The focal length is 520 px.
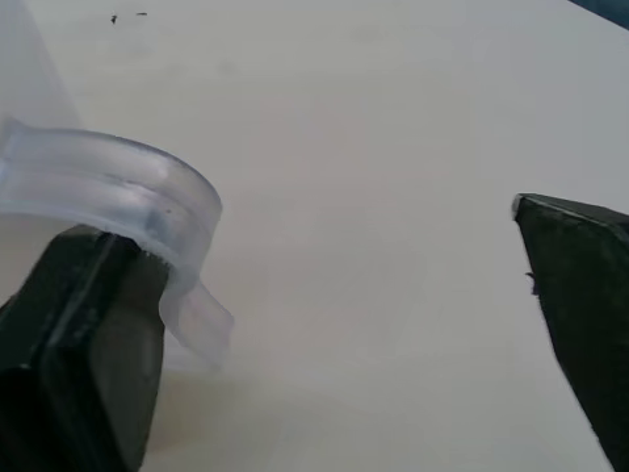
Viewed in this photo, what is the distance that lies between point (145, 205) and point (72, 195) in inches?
0.42

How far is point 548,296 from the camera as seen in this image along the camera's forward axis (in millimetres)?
89

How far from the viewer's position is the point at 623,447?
7.0 centimetres

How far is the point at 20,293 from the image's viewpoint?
61mm

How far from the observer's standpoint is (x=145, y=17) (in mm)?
230

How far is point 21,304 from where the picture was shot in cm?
5.9

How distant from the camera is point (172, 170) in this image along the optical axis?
7.9cm

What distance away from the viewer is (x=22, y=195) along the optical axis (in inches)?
2.95

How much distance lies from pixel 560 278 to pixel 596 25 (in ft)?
0.727

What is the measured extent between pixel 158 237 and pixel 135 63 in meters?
0.163

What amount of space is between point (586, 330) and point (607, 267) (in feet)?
0.036

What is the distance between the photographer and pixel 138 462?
0.227 ft

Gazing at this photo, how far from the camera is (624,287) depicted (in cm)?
6.9

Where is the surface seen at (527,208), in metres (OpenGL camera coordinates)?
(0.039, 0.005, -0.097)

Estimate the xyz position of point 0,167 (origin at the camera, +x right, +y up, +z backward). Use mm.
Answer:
(-51, 11, -80)

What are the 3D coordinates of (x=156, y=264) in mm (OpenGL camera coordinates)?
(-24, -4, -76)

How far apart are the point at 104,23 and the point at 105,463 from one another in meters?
0.213

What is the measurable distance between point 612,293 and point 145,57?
0.200 meters
